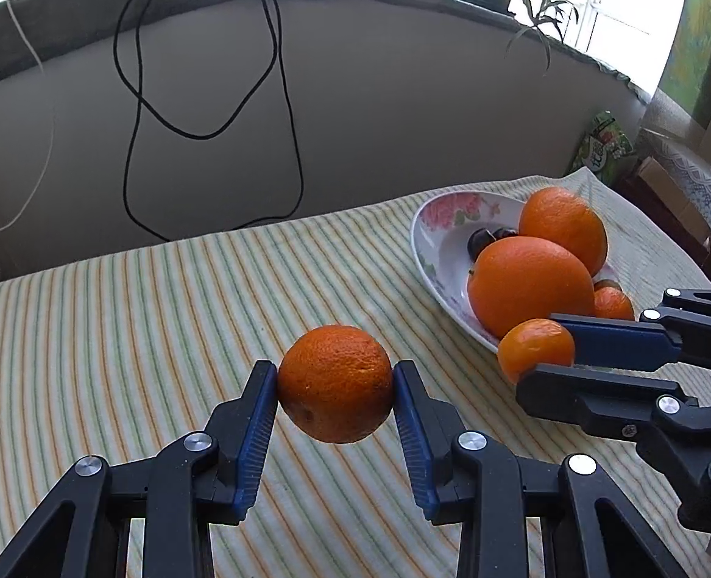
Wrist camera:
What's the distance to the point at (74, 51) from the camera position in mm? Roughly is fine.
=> 225 mm
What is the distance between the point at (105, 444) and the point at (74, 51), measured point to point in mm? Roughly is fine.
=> 346 mm
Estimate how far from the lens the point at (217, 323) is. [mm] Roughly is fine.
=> 194 mm
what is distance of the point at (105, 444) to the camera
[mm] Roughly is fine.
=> 134 mm
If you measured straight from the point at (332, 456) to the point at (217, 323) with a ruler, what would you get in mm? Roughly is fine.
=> 94 mm
